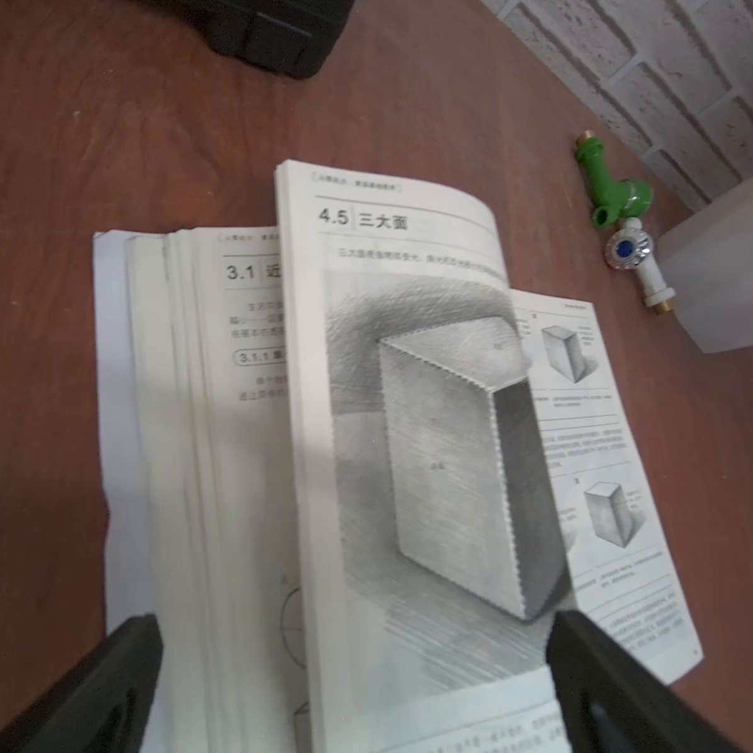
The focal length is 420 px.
So is the open book at pixel (418, 423) left of the fingers, or right of them? right
tcp to the open book at pixel (418, 423) along the approach axis, how far around 62 mm
